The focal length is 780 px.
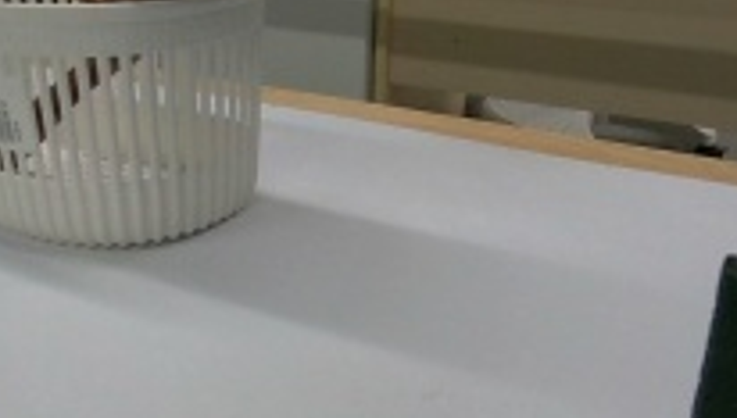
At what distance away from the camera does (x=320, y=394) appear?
0.236 metres

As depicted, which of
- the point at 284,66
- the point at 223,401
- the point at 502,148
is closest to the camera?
the point at 223,401

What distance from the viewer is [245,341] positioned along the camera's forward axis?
258mm

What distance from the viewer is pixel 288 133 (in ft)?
1.473

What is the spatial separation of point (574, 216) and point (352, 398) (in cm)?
16.5

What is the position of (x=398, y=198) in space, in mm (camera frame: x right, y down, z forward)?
(13, -5, 372)

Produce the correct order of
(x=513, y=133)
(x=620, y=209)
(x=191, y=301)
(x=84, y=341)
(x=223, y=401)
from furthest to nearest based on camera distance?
(x=513, y=133) → (x=620, y=209) → (x=191, y=301) → (x=84, y=341) → (x=223, y=401)

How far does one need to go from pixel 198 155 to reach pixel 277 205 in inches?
2.26

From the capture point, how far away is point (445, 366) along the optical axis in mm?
252

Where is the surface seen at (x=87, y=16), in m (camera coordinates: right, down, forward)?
(-0.099, -0.068, 0.265)

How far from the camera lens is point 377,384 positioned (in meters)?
0.243

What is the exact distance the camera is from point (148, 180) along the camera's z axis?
0.994ft

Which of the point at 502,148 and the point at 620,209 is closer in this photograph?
the point at 620,209

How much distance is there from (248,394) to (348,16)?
1.385 meters

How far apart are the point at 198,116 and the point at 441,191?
131mm

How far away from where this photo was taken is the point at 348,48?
1.575 m

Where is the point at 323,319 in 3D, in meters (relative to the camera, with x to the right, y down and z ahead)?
(-0.016, 0.039, 0.273)

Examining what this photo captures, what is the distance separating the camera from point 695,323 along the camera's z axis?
283 mm

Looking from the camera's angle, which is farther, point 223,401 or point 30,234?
point 30,234

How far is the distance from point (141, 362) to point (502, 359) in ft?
0.385

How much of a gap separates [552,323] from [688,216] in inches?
4.70

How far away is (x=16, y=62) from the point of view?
0.273 meters

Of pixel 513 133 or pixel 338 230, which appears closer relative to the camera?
pixel 338 230
